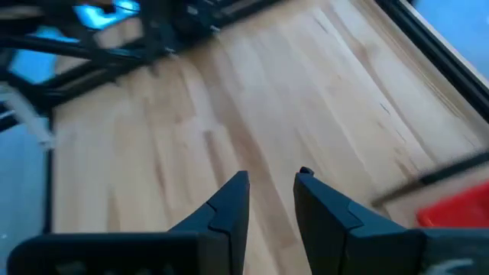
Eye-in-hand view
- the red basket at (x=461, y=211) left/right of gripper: Right.
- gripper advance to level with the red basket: 0.152 m.
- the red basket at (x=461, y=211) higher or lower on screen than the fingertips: Lower.
